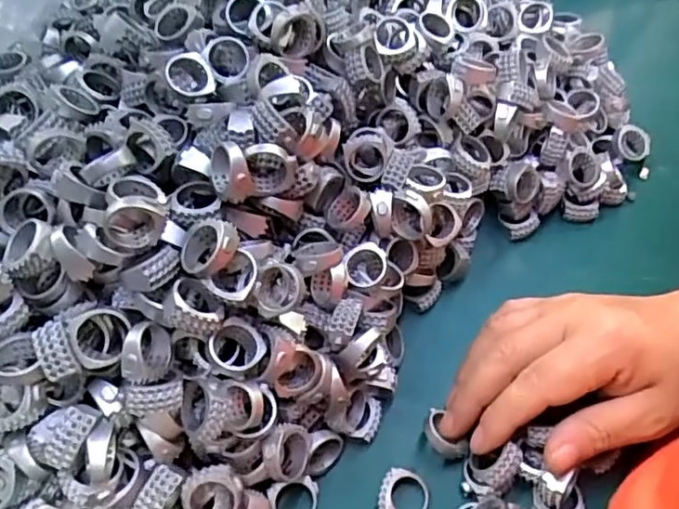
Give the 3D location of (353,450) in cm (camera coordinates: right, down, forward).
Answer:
(0.7, 9.8, 31.0)

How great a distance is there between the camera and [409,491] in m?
0.300

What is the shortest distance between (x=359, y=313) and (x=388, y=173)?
0.074m

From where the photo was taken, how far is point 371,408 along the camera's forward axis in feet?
1.031

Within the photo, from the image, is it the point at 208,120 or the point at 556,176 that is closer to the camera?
the point at 208,120

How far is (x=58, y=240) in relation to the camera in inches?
9.93

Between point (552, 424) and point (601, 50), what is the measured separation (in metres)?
0.237

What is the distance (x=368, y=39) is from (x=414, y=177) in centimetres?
7.5

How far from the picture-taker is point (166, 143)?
27.8cm

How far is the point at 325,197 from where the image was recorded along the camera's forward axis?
31.5 centimetres

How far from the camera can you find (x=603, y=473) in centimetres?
29.4

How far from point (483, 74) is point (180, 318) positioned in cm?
20.3

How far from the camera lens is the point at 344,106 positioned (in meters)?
0.316

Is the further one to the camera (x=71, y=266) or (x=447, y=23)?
(x=447, y=23)

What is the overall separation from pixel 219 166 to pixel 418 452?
0.171 m

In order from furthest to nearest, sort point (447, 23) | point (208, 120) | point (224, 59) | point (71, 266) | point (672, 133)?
point (672, 133), point (447, 23), point (224, 59), point (208, 120), point (71, 266)

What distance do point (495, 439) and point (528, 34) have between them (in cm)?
23.9

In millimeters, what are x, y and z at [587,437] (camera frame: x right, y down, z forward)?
(109, 81, 270)

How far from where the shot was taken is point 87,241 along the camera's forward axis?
0.253 metres

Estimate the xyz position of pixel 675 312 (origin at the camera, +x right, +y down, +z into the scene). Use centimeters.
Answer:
(16.4, 2.8, 29.4)

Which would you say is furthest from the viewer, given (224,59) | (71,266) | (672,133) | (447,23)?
(672,133)

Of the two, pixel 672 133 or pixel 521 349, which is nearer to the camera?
pixel 521 349

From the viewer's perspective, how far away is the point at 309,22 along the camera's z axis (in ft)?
1.022
